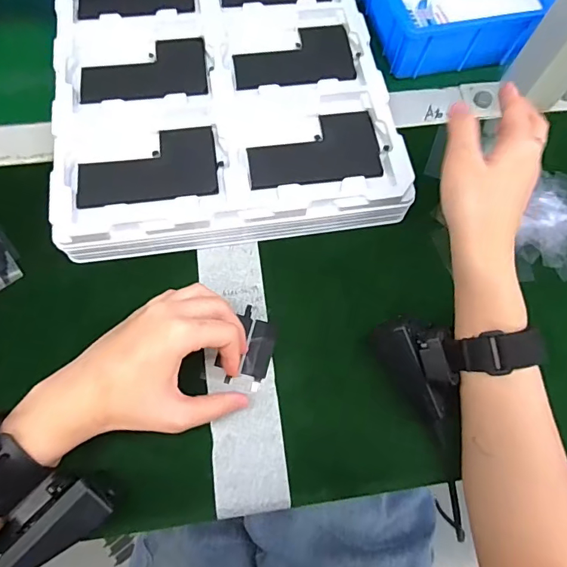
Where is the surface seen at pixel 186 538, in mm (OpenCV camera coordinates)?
(-98, 255, 461)

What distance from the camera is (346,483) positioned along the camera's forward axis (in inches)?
12.55

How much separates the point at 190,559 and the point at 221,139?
0.405 meters

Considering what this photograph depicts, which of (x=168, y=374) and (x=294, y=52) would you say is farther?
(x=294, y=52)

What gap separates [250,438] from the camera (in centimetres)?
32.3

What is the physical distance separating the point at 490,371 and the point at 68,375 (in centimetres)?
26.4

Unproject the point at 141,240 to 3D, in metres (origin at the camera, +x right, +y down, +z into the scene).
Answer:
(-0.108, -0.033, 0.337)

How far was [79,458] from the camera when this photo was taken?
0.299 metres

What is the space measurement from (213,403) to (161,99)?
0.820 feet

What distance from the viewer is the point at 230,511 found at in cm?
30.9

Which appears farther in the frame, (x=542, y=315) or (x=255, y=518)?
(x=255, y=518)

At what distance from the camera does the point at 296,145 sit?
0.366m

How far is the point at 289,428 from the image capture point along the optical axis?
329 millimetres

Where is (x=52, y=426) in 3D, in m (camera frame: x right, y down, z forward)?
(-0.136, 0.083, 0.264)

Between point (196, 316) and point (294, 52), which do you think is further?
point (294, 52)

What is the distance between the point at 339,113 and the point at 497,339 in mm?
219

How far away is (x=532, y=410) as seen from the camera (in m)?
0.285

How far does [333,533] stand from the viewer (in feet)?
1.439

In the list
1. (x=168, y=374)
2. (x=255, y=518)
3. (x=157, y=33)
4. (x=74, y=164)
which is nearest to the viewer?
(x=168, y=374)

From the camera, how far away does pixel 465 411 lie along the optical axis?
1.012 ft

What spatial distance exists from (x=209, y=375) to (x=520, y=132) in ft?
0.893

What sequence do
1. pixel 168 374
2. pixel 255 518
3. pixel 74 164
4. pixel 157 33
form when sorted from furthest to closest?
pixel 255 518
pixel 157 33
pixel 74 164
pixel 168 374

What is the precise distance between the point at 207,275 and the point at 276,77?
18.4cm
